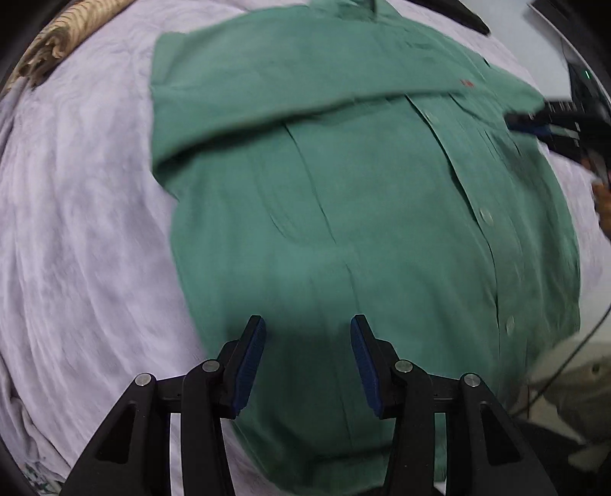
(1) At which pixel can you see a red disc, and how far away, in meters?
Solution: The camera can't see the red disc from here.
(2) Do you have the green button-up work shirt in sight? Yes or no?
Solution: Yes.
